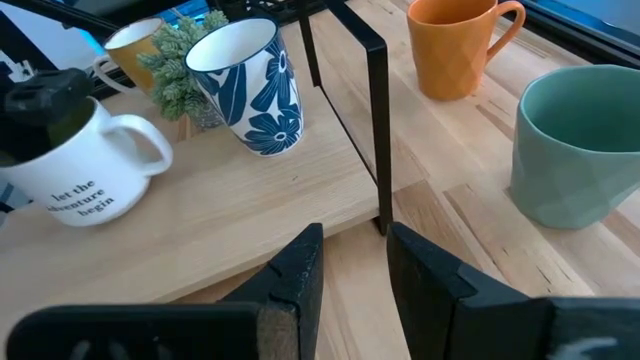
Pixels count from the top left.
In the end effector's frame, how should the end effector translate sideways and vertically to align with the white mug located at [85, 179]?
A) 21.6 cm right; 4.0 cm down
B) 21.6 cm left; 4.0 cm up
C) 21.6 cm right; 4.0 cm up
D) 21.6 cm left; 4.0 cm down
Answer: D)
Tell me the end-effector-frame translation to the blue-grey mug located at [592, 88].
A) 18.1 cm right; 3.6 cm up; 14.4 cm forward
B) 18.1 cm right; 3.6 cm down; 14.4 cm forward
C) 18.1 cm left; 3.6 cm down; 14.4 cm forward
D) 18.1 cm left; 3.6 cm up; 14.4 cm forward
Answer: A)
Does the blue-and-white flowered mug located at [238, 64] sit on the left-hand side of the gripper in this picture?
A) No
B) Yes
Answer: B)
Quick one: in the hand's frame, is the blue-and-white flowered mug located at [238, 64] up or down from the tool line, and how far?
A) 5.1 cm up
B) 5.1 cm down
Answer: A)
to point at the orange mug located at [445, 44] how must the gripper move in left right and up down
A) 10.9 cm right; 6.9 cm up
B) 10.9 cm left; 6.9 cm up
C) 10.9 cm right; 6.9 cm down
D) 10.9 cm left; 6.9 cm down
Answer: A)
